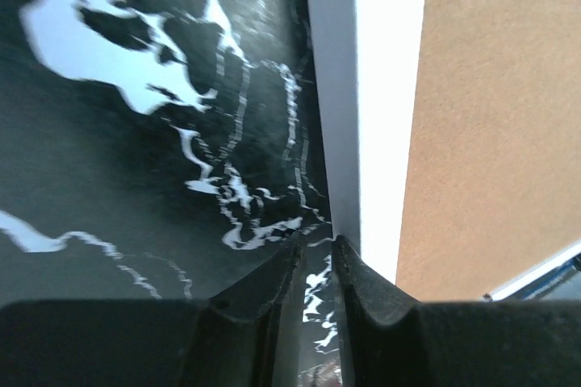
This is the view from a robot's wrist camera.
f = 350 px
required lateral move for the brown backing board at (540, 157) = right
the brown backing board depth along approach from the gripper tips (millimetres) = 62
